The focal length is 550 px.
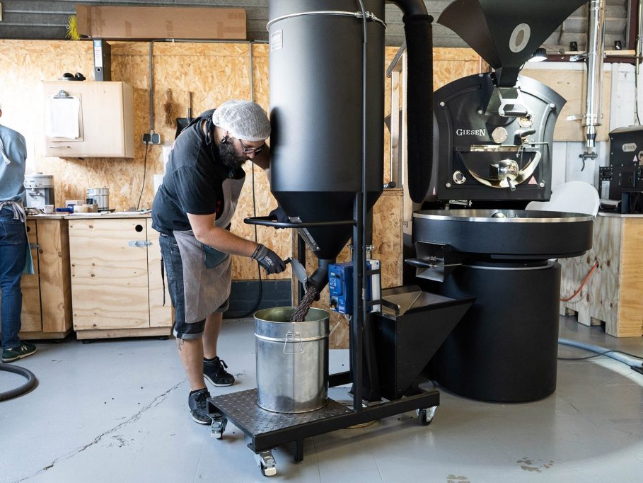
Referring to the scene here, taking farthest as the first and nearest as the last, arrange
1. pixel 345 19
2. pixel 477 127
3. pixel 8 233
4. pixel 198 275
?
pixel 8 233
pixel 477 127
pixel 198 275
pixel 345 19

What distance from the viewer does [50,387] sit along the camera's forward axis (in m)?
2.88

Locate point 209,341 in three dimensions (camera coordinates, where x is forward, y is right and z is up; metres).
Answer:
(2.79, -0.57, -0.51)

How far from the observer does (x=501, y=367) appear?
97.8 inches

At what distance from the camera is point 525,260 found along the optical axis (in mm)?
2433

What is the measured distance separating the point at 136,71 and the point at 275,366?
3.11m

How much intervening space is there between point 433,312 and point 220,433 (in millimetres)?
999

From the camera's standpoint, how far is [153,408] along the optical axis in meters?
2.56

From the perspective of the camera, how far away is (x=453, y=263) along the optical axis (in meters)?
2.46

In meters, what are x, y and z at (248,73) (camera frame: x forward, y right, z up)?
(4.32, -0.57, 1.32)

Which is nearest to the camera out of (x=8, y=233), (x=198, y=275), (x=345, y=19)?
(x=345, y=19)

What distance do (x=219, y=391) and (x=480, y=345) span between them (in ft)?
4.23

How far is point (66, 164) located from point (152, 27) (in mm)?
1255

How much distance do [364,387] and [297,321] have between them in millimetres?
422

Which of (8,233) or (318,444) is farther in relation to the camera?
(8,233)

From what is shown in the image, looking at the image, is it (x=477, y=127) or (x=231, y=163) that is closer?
(x=231, y=163)

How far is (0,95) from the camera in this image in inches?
166

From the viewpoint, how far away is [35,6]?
4304 mm

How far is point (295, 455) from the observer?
6.58 feet

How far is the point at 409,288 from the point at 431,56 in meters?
1.08

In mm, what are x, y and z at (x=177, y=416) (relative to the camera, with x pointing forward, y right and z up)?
(2458, -645, -783)

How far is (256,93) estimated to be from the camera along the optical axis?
4.36m
